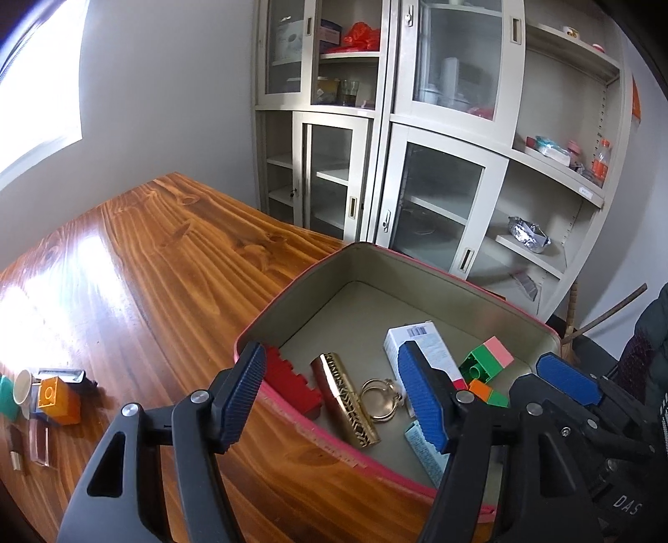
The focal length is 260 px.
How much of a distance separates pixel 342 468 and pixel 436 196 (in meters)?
0.969

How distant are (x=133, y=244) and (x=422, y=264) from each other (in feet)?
1.449

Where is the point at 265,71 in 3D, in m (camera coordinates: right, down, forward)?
(-0.347, -1.122, 1.019)

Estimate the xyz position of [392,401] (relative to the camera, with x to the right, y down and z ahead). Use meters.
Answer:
(0.051, 0.100, 0.188)

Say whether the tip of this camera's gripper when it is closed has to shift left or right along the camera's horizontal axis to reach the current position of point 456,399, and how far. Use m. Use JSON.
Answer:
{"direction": "right", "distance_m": 0.043}

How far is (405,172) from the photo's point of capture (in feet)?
2.917

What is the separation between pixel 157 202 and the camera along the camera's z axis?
47.7 centimetres

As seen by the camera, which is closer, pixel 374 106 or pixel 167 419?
pixel 167 419

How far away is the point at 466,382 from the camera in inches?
7.75

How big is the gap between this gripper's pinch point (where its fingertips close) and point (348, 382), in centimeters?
6.7

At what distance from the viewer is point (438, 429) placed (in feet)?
0.216

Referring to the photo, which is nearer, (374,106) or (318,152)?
(374,106)

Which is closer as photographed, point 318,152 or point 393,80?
point 393,80

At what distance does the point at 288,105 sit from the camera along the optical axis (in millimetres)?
1043

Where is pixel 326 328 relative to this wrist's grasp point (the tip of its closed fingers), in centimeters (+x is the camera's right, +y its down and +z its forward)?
(-0.3, 1.3, 11.5)

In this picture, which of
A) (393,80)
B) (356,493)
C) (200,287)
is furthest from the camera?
(393,80)

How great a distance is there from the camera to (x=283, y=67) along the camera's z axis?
3.286 feet

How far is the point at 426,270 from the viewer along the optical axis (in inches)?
9.59

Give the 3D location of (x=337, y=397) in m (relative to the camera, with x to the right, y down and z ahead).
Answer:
(0.006, 0.084, 0.170)

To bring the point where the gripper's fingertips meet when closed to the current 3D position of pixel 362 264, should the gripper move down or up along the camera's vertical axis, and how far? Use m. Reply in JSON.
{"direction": "up", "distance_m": 0.050}

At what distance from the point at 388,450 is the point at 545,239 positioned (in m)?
0.970

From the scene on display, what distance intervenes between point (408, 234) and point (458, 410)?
1115mm

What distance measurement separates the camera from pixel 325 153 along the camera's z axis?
3.906 ft

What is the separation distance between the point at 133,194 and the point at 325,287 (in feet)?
2.154

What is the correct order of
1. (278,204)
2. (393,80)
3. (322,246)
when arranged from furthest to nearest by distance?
(278,204) → (393,80) → (322,246)

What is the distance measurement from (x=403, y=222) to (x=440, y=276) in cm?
87.8

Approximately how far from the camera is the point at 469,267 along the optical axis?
86.3cm
